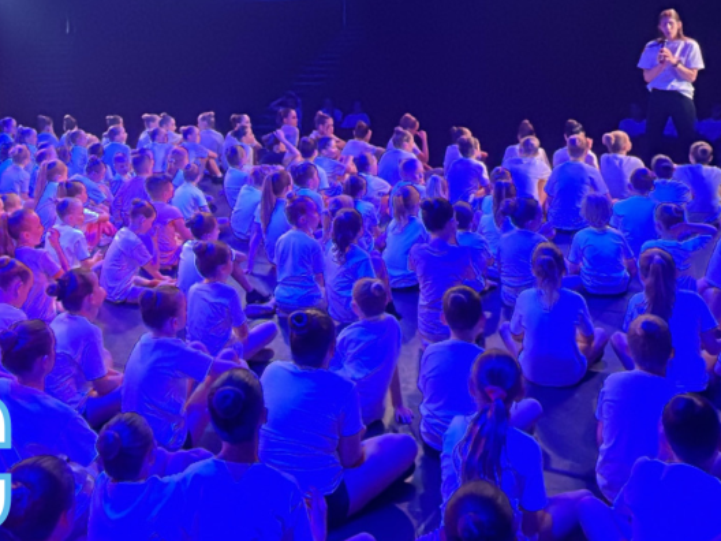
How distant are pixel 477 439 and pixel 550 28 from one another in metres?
13.1

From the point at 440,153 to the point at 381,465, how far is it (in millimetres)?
12957

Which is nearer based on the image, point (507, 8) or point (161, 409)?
point (161, 409)

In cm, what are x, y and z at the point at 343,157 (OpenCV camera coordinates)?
(-20, -129, 1075)

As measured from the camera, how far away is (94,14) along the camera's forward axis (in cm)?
1700

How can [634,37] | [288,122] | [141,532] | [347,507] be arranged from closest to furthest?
[141,532] < [347,507] < [288,122] < [634,37]

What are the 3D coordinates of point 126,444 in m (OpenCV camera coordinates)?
(-0.70, 0.52, 2.74)

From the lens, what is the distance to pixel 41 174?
8910 mm

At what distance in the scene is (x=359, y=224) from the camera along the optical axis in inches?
240

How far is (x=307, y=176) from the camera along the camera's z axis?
7.94 meters

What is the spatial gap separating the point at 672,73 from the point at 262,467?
359 inches

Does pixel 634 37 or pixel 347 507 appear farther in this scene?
pixel 634 37

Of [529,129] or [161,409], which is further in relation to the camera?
[529,129]

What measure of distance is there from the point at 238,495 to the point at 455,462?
974 millimetres

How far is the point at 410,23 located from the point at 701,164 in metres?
8.16

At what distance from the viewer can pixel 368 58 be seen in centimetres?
1705

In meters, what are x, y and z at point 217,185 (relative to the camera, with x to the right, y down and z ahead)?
(-2.00, -1.20, 13.01)

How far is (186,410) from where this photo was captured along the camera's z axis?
176 inches

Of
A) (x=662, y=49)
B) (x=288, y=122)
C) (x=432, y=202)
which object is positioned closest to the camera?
(x=432, y=202)

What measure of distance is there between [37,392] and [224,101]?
14.9 m

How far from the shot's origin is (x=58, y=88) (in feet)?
55.0

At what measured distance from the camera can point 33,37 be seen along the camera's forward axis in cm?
1657

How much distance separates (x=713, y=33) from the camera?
1411 centimetres
